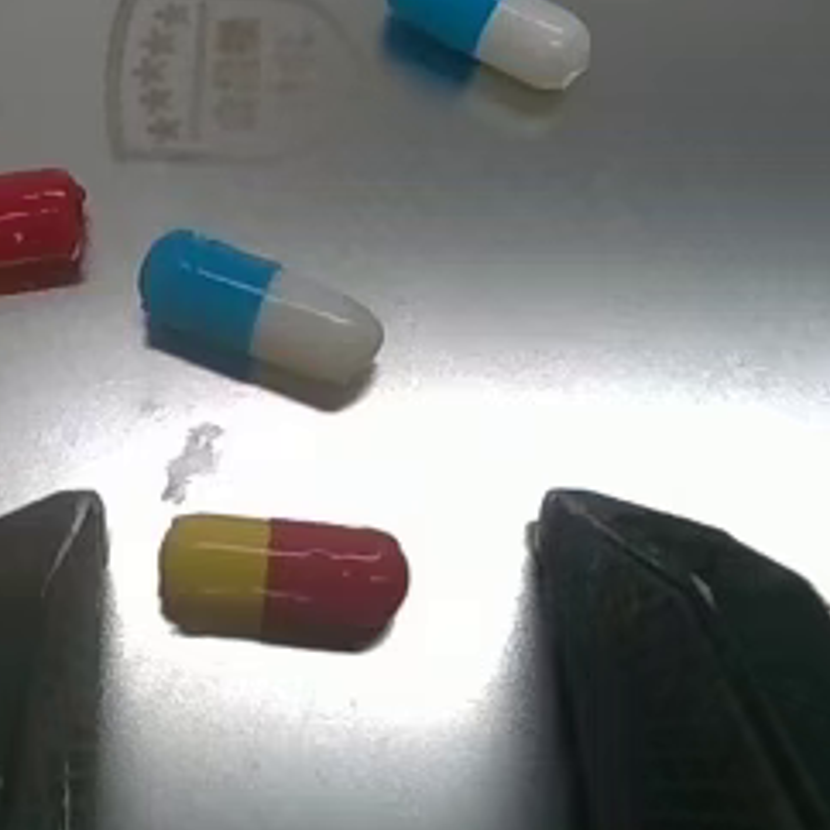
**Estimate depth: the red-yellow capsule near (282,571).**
about 9.8 centimeters

